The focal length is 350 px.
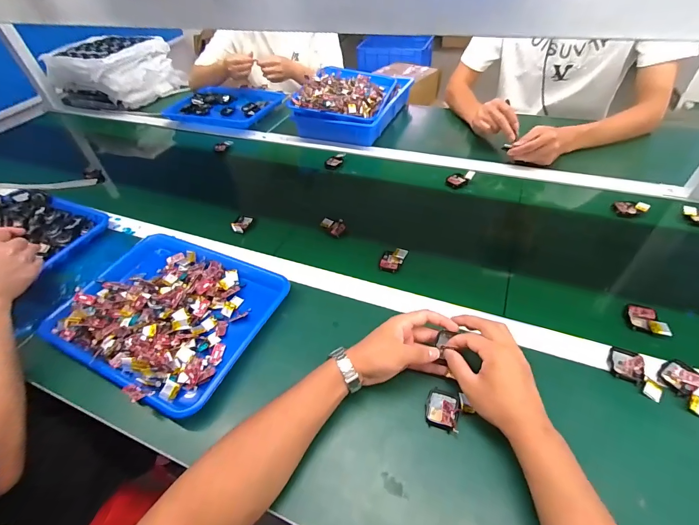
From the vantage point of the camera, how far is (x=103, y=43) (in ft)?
3.707

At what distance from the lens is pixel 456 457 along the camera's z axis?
39.6 cm

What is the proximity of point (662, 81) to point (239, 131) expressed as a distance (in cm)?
102.0

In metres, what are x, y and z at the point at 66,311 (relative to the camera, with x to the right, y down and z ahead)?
(-0.450, 0.079, 0.554)

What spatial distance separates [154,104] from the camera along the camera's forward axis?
119.0cm

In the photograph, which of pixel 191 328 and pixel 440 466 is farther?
pixel 191 328

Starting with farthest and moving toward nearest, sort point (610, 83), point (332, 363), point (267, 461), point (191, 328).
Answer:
point (610, 83)
point (191, 328)
point (332, 363)
point (267, 461)

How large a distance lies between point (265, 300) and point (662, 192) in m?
0.788

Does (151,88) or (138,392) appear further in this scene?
(151,88)

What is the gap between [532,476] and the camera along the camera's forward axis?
1.102ft

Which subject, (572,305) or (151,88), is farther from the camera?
(151,88)

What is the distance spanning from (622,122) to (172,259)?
0.974m

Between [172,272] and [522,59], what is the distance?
98.3 cm

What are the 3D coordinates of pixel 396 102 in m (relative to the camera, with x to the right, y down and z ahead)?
(0.129, -0.440, 0.958)

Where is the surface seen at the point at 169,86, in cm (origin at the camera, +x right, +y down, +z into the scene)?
(-60.0, -58.6, 116.2)

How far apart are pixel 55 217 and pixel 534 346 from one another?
0.924 metres

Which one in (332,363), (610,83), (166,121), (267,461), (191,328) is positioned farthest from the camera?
(166,121)

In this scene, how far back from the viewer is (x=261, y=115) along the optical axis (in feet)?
3.330

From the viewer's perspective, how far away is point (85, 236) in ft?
2.233

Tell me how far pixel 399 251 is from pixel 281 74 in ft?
2.643

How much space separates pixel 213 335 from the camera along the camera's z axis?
1.700 feet

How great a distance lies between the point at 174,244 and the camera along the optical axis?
0.684 meters

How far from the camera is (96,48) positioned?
1110mm
